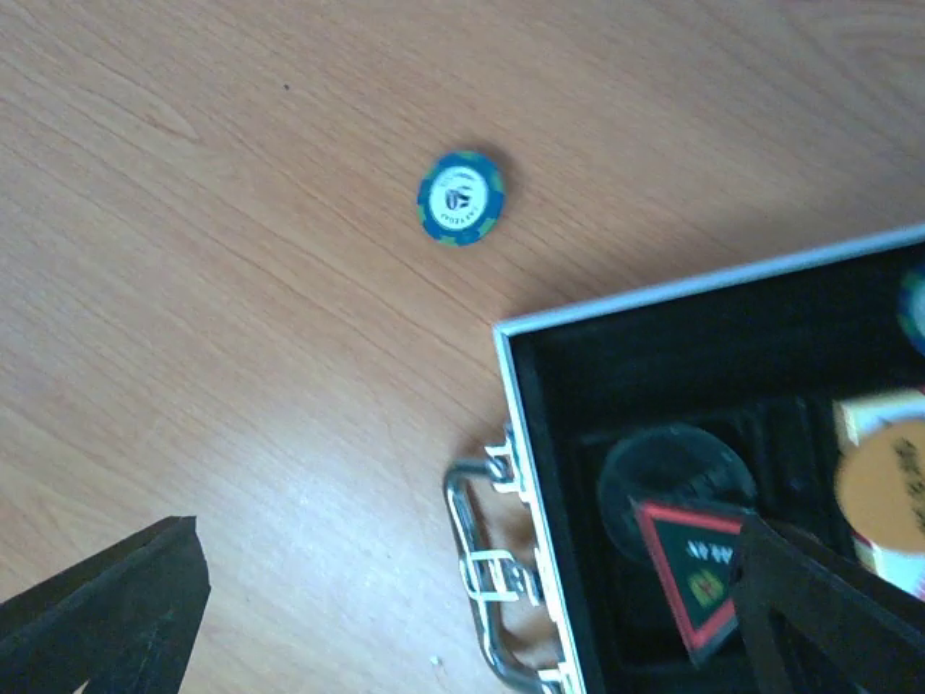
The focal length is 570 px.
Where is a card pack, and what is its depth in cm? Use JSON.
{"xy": [873, 420], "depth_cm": 20.2}
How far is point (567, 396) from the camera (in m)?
0.221
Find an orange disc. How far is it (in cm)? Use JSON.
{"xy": [885, 496], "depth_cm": 20.1}
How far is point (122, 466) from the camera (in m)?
0.280
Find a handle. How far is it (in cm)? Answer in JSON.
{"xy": [499, 579], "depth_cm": 23.8}
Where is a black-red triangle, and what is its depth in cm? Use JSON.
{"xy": [691, 570], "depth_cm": 22.2}
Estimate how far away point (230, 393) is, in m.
0.268
